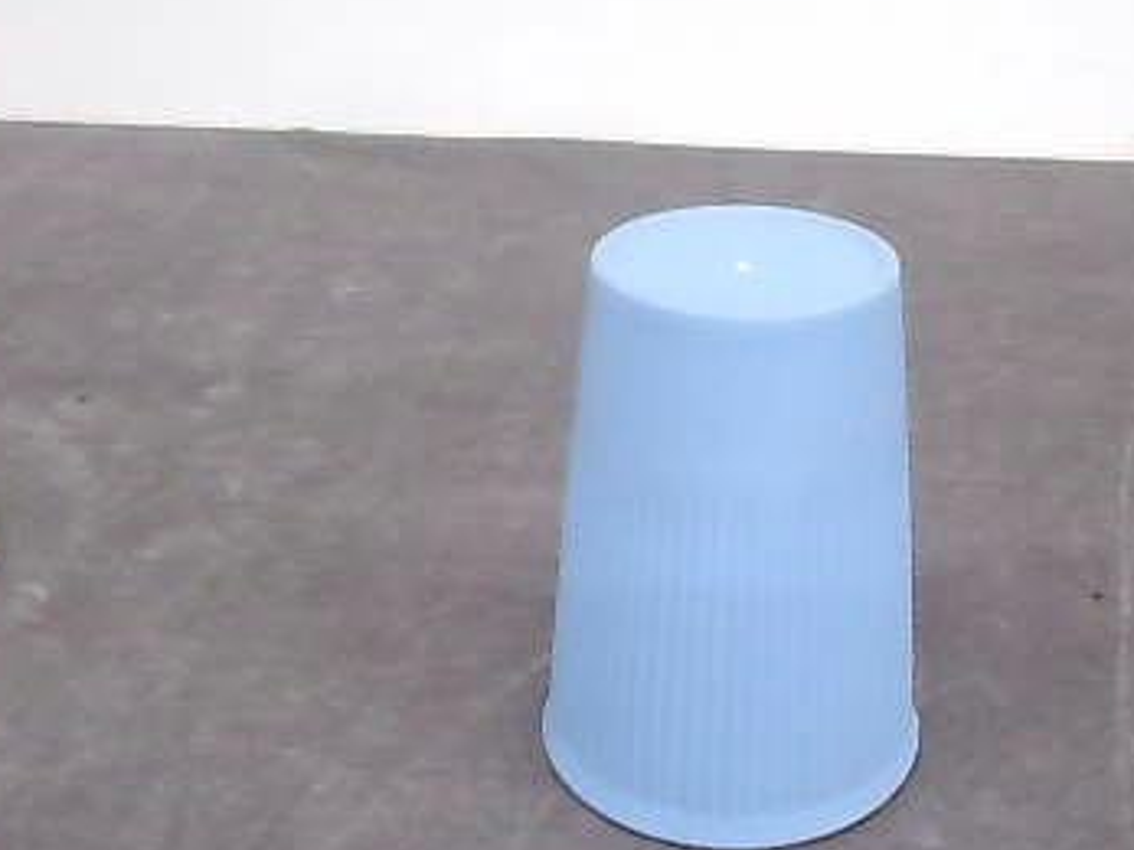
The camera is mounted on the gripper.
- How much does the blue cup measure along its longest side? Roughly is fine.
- 13cm
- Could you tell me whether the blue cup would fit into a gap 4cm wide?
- No
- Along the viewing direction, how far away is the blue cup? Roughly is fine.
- 28cm
